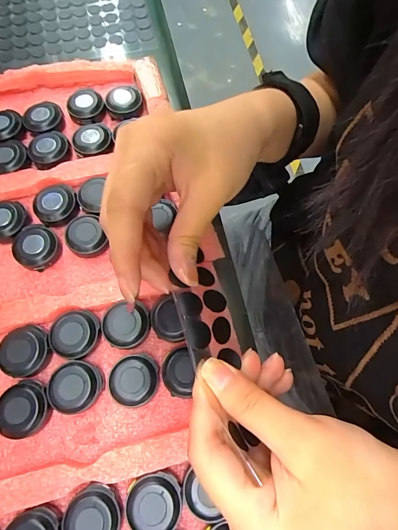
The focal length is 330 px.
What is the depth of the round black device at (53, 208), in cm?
23.3
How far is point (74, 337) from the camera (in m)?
0.197
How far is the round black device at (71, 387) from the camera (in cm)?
19.3
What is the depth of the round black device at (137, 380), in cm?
19.5
